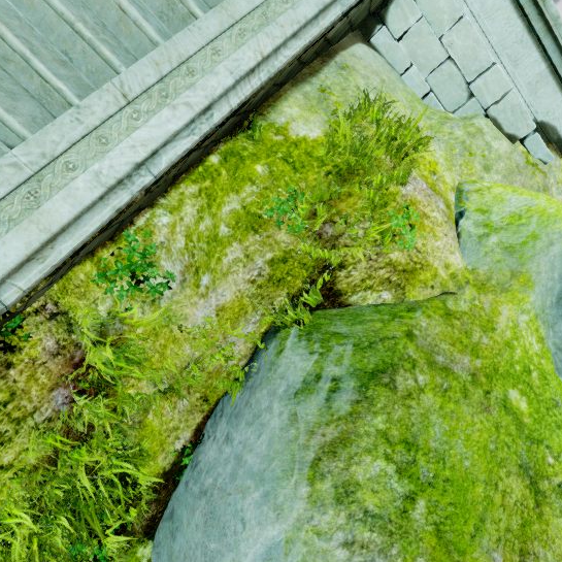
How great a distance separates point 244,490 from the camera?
8.42 ft

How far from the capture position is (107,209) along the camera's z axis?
234cm

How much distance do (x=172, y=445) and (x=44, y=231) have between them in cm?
233

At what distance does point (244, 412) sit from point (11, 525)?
1774 millimetres

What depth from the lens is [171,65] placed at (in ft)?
8.02

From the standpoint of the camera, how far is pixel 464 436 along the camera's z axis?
9.28 ft

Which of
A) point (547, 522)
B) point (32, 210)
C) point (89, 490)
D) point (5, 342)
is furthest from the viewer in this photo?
point (547, 522)

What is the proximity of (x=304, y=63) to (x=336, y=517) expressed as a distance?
171 inches

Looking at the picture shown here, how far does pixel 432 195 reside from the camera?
398cm

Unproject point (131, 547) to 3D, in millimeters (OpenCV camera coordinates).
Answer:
(-1440, 2571, 3136)

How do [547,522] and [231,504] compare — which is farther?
[547,522]

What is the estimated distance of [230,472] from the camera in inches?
109

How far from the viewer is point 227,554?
8.04 ft

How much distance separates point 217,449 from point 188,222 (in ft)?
6.98

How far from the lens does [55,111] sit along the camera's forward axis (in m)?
2.39

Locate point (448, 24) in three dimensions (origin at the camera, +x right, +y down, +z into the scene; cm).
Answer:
(247, -378, 494)

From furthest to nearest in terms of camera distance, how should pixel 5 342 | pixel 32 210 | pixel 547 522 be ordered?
pixel 547 522
pixel 5 342
pixel 32 210

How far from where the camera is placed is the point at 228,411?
10.6ft

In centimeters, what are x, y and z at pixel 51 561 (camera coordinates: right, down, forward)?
(-176, 215, 250)

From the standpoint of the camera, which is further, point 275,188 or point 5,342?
point 275,188

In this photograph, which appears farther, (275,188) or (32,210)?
(275,188)

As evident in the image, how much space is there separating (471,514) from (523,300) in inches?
101

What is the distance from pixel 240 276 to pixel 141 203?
1128 millimetres
